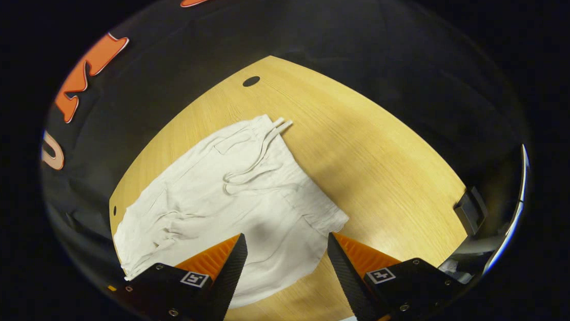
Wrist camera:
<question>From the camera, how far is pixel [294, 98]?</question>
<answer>31.6 cm</answer>
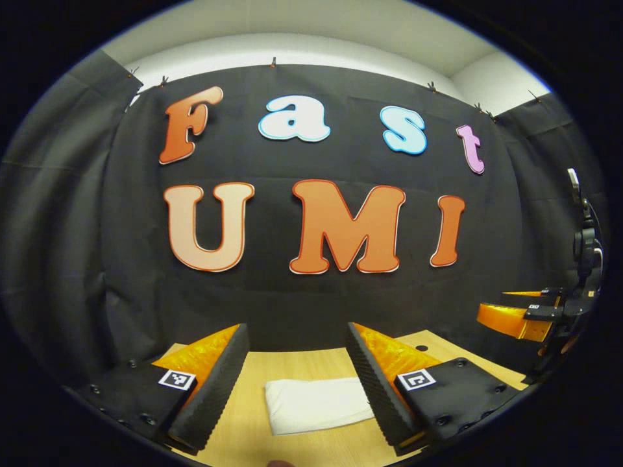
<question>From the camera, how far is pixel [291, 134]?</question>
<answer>59.8 cm</answer>
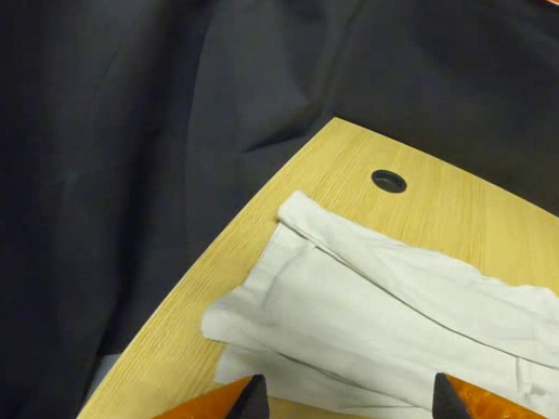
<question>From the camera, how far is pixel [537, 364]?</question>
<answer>25.8 cm</answer>
